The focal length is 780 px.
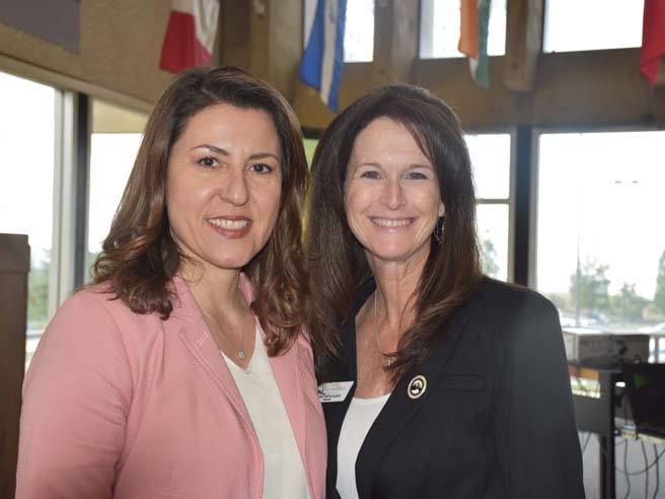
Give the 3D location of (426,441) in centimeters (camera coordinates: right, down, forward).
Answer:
(20, 42, 170)

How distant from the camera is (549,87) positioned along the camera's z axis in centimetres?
802

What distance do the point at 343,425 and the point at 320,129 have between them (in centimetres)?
676

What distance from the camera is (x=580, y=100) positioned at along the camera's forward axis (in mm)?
7903

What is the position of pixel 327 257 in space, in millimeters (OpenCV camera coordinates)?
(-14, 23, 2336)

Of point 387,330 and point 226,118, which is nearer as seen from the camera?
point 226,118

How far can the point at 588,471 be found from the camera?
6.14 m

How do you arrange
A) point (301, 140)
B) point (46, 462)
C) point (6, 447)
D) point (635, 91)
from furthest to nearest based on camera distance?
point (635, 91) → point (301, 140) → point (6, 447) → point (46, 462)

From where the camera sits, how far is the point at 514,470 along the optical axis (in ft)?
5.43

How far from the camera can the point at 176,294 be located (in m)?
1.58

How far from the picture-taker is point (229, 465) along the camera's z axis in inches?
56.3

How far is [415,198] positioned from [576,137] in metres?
6.60

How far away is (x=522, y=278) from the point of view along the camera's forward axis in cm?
804

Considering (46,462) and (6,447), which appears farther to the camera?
(6,447)

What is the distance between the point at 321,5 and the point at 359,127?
463cm

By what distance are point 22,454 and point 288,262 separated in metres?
0.89

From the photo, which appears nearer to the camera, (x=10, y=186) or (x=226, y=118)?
(x=226, y=118)

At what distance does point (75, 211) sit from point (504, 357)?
4.87 m

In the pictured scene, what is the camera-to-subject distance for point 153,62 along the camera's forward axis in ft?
22.1

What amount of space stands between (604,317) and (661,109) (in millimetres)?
2175

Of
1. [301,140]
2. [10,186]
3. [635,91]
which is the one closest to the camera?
[301,140]

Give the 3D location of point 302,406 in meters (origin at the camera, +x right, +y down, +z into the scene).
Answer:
(-0.07, 0.35, 1.72)

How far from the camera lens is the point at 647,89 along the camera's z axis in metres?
7.64
